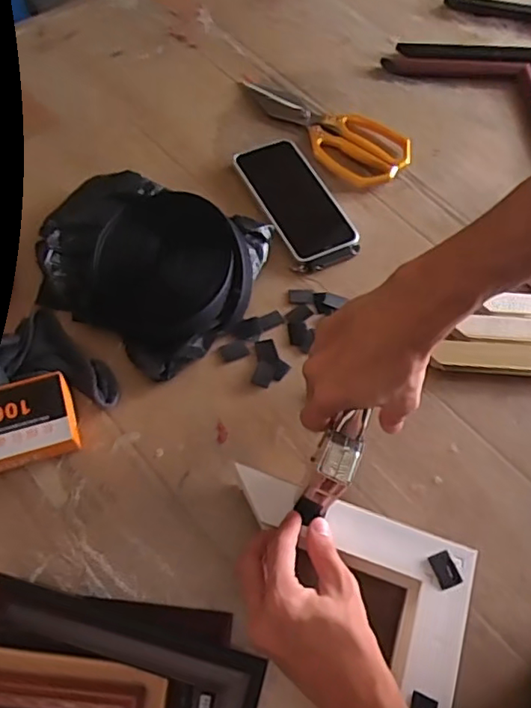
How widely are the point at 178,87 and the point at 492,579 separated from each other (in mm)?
635

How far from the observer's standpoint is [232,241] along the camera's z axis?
544mm

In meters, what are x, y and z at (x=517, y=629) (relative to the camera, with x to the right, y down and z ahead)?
(0.198, 0.216, 0.446)

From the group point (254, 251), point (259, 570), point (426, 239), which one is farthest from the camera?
point (426, 239)

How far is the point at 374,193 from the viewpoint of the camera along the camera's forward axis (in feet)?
2.10

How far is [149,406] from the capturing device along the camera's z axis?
499mm

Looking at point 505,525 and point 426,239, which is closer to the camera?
point 505,525

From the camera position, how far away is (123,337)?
0.51m

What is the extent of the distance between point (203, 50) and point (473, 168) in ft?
1.25

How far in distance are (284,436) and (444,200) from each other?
347 millimetres

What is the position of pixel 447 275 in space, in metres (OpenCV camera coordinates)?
(0.111, -0.047, 0.345)

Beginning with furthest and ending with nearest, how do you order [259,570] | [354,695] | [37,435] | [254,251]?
[254,251] → [37,435] → [259,570] → [354,695]

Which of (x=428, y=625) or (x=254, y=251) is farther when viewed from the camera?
(x=254, y=251)

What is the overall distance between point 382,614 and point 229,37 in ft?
2.36

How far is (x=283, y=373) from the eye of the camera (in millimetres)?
532

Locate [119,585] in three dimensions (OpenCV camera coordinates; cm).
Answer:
(-11.0, 17.5, 42.9)

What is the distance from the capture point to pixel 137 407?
1.632 feet

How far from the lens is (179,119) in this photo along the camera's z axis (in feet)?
2.22

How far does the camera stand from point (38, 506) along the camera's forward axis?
0.45 meters

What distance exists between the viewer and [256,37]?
0.76 meters

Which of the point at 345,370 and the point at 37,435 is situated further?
the point at 37,435

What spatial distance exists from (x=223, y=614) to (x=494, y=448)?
10.95 inches

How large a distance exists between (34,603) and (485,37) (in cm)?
88.2
